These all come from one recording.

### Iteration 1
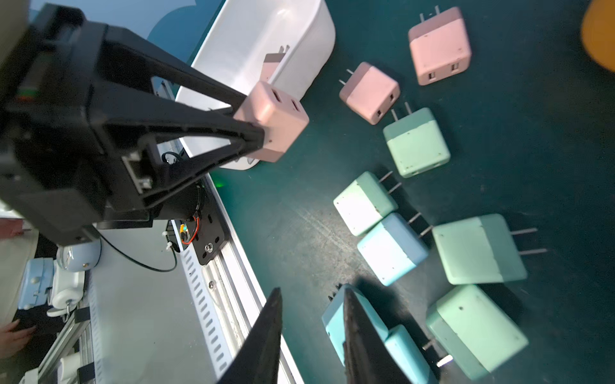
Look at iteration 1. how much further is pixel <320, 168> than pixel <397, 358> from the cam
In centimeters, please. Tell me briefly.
My estimate is 8.8 cm.
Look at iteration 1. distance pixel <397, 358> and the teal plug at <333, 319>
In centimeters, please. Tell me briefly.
I get 5.5 cm.

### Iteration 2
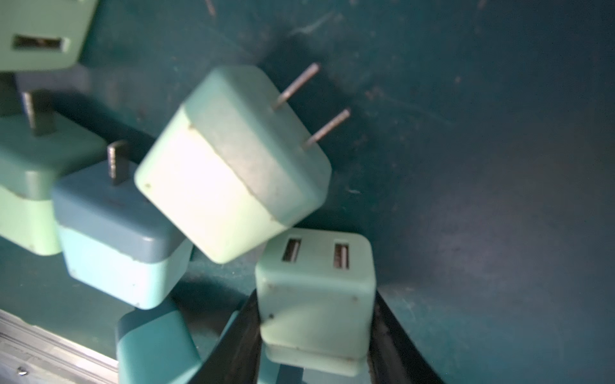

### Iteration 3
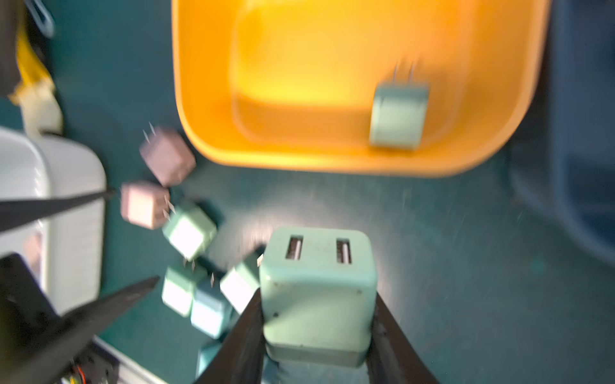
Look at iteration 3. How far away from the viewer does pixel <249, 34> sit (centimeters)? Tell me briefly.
Somewhere near 22.2 cm.
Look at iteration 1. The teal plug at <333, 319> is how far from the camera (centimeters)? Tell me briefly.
I'd say 19.0 cm.
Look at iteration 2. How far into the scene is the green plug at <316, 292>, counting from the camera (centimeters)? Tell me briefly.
The depth is 6.9 cm.
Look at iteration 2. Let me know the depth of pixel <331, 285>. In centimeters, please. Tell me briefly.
I'd estimate 6.9 cm.
